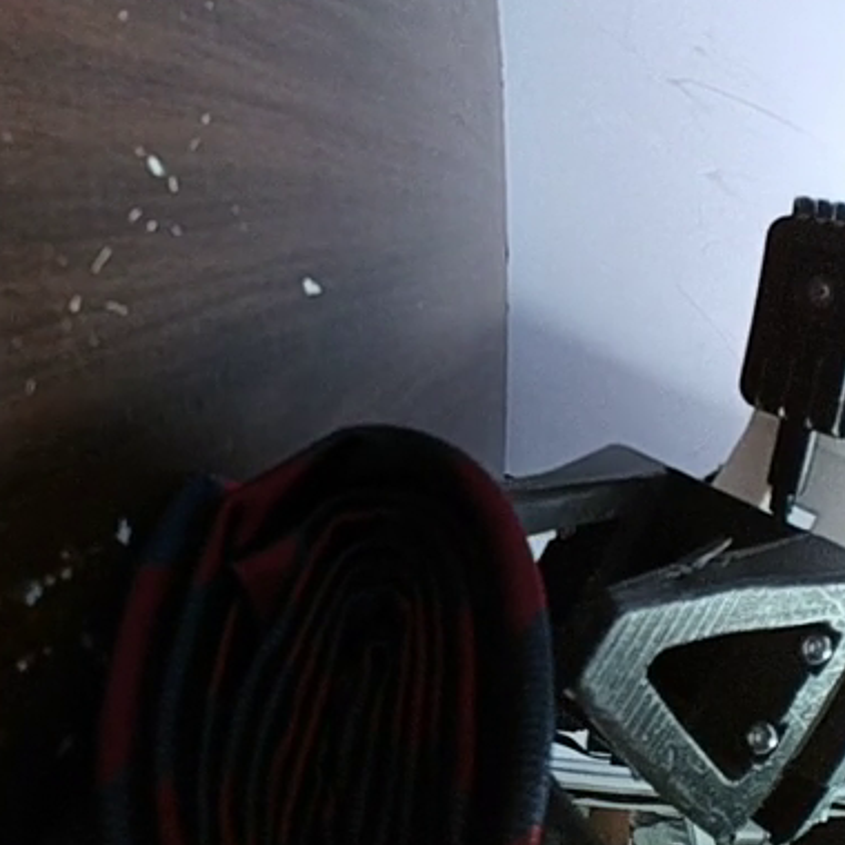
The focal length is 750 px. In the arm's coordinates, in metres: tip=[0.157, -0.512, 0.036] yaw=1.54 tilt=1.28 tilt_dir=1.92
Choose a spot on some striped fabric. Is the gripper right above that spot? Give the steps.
Striped fabric: pixel (327, 708)
Where the gripper would land: (153, 725)
Error right in the picture: about -0.009 m, ignoring height (the point only appears right of the landing spot because of the viewpoint)
Error up in the picture: about 0.015 m
Picture right, in the arm's axes = (cos(yaw), sin(yaw)) = (cos(1.54), sin(1.54)) = (0.031, 1.000)
Picture up, in the arm's axes = (-sin(yaw), cos(yaw)) = (-1.000, 0.031)
Move = error right * picture right + error up * picture up = -0.009 * (0.031, 1.000) + 0.015 * (-1.000, 0.031) = (-0.015, -0.009) m
New position = tip + move = (0.157, -0.512) + (-0.015, -0.009) = (0.142, -0.521) m
Distance to move = sqrt((-0.015)^2 + (-0.009)^2) = 0.017 m
Lined up (within 0.02 m)? 0.017 < 0.02, so yes
